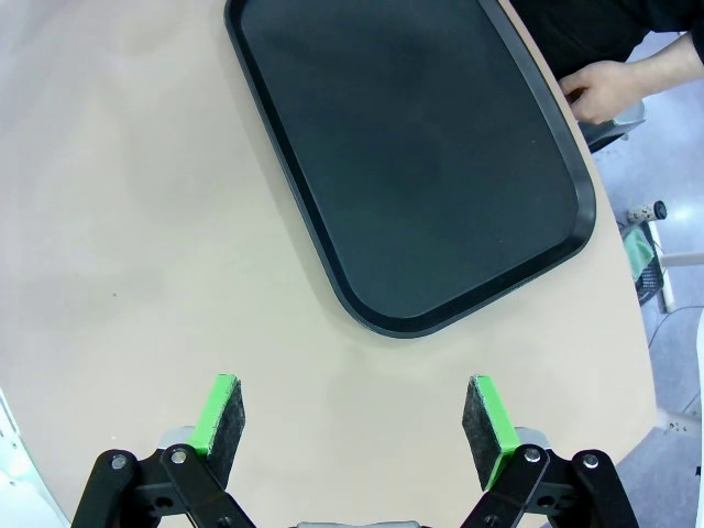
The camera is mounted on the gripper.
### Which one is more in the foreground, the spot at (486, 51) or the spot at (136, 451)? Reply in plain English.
The spot at (136, 451) is closer.

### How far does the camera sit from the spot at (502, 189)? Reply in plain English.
Depth: 319 mm.

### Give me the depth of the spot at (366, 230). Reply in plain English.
Approximately 295 mm.

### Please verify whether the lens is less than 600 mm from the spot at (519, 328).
yes

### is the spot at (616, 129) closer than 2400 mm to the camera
yes

